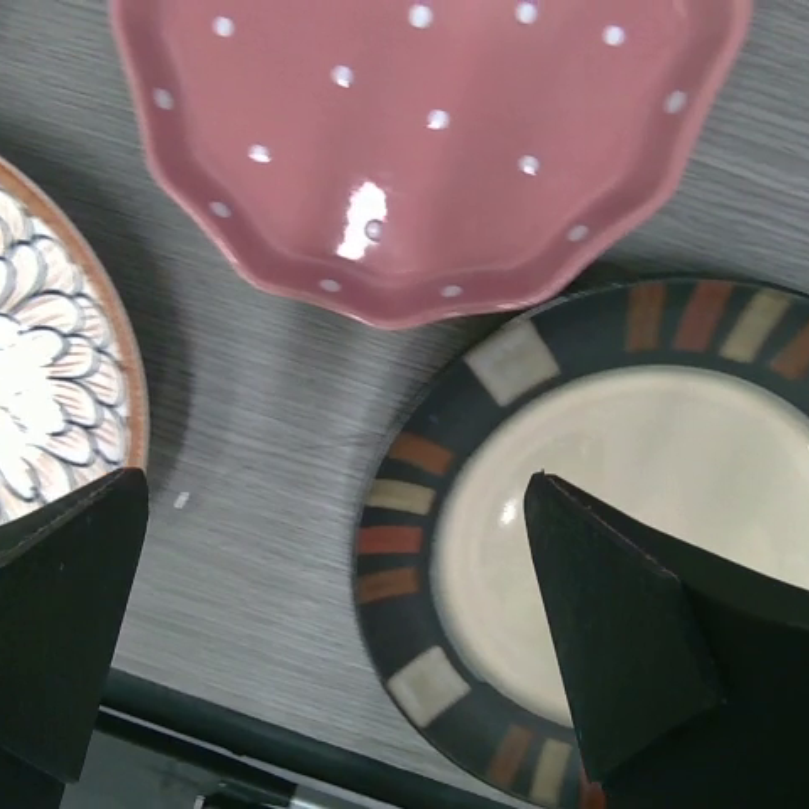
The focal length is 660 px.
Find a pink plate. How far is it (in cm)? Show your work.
Pixel: (445, 152)
Opposite edges: (149, 164), (686, 164)
Size in the image = 686 - 149 = 537 px
Real size: about 17.5 cm
Distance from the camera = focal length * real size / size in the image = 660 * 17.5 / 537 = 21.5 cm
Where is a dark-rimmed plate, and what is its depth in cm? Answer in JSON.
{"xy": [646, 489], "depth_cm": 25.1}
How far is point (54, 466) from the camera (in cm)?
27.3
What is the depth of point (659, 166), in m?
0.210
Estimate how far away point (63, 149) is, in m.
0.250
